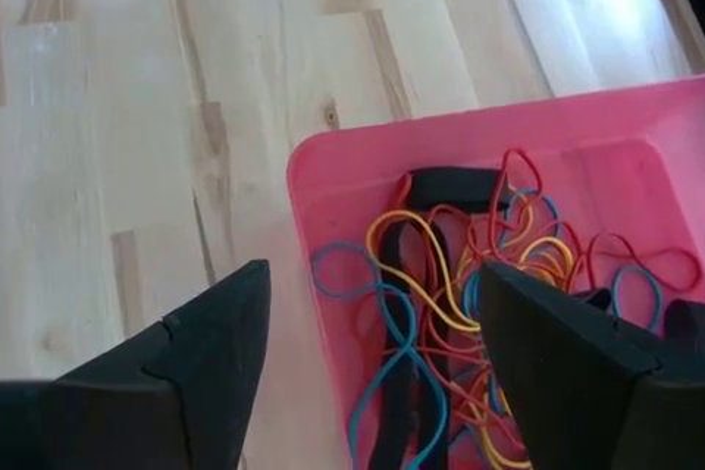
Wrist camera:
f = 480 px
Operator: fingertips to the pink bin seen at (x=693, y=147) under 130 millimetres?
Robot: no
